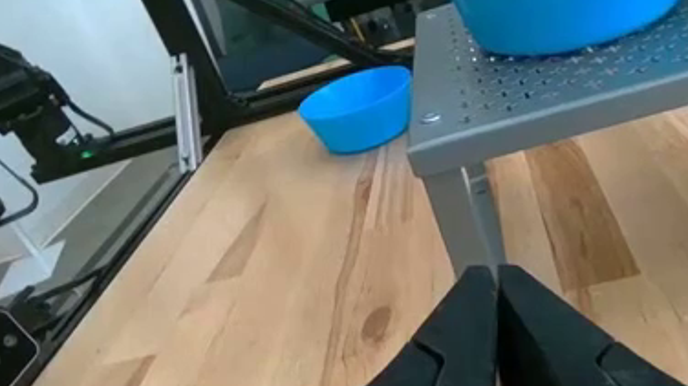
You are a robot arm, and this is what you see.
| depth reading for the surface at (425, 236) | 41.8 cm |
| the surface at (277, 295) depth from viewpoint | 42.7 cm |
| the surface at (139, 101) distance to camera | 290.1 cm |
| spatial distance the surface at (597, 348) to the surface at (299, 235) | 42.9 cm |
